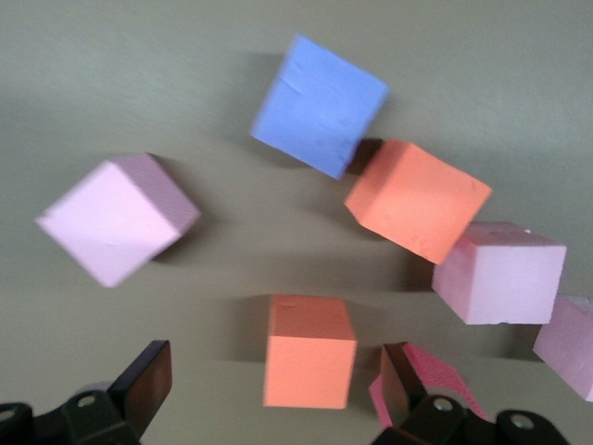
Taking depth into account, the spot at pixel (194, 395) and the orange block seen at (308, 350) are 148 mm apart.
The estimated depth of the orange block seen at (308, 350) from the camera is 250 mm.
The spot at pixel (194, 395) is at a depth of 330 mm.
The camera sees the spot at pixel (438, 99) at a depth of 267 mm.
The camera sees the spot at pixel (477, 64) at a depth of 261 mm.
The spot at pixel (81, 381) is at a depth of 320 mm.
